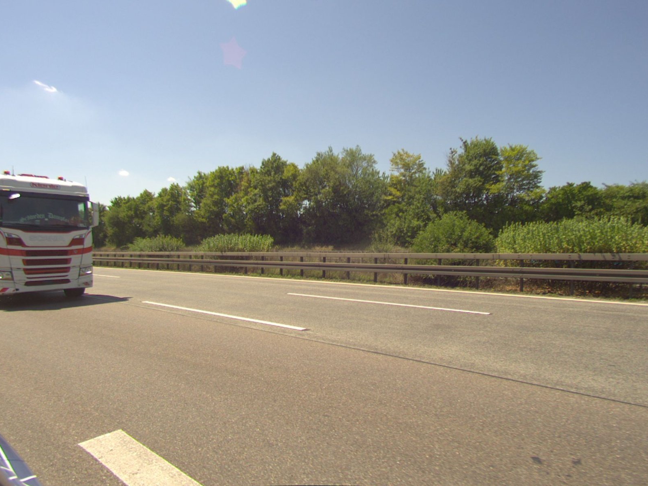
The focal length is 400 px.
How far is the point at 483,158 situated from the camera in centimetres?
3820

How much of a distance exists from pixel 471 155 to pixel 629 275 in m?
29.0

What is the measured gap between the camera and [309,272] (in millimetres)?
18687

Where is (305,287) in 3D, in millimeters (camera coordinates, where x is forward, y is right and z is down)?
(14571, -675, 1555)

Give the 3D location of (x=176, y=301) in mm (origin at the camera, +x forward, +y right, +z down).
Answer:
(10902, -4003, 1556)

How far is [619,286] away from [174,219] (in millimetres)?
68564

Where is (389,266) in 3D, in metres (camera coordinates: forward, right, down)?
(15.02, 2.41, 0.85)

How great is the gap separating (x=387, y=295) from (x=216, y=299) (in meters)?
4.96

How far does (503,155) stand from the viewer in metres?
36.3

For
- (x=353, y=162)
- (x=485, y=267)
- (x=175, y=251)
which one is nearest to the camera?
(x=485, y=267)

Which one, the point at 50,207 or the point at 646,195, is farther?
the point at 646,195

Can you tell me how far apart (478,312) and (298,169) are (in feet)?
158

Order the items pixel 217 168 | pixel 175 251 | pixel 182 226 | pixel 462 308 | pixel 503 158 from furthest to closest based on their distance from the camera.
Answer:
1. pixel 182 226
2. pixel 217 168
3. pixel 503 158
4. pixel 175 251
5. pixel 462 308

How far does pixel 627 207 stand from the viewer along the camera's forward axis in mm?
29331

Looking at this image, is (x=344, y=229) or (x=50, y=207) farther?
(x=344, y=229)

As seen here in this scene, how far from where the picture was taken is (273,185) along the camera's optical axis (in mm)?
53359

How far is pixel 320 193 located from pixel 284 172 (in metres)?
9.93

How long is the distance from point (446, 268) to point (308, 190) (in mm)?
37128

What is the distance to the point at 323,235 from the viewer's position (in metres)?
50.2

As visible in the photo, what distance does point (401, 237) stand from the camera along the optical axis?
139 feet

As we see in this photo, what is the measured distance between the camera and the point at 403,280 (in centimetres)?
1583

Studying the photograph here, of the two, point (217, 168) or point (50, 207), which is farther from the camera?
point (217, 168)

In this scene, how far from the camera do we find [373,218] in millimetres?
45732
